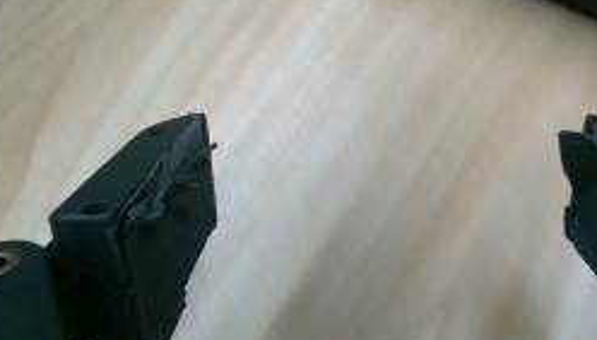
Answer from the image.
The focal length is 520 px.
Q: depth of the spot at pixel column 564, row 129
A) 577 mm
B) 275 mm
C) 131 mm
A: C
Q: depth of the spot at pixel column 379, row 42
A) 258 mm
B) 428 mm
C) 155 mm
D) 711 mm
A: C
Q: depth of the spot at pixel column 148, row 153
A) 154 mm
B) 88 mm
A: B
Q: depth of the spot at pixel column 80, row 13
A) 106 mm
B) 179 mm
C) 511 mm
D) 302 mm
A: B
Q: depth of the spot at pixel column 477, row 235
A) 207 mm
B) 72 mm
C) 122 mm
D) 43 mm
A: C
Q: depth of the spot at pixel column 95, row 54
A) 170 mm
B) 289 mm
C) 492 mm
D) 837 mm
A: A
